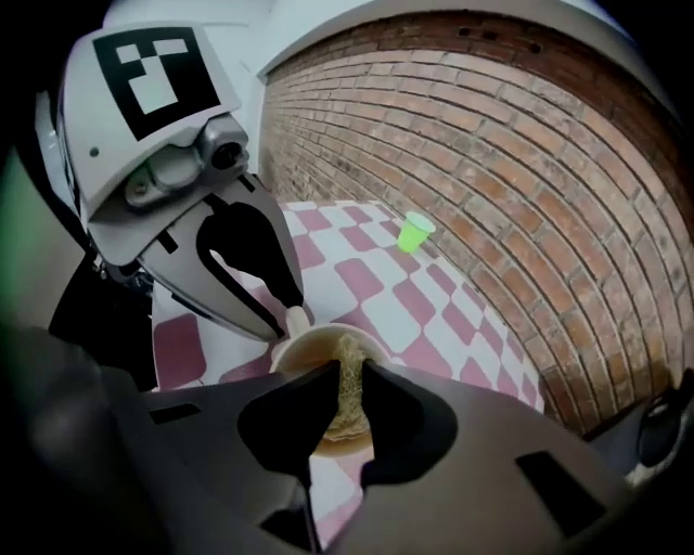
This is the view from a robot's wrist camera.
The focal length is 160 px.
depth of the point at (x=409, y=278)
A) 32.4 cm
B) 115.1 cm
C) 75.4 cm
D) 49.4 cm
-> A
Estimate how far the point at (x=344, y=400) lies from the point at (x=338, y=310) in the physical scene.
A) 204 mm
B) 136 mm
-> B
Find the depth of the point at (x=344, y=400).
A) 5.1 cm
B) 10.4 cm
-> B
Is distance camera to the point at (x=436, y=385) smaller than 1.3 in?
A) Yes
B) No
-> B
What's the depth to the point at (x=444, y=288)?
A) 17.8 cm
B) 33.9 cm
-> B
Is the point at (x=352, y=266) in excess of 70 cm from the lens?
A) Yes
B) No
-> B
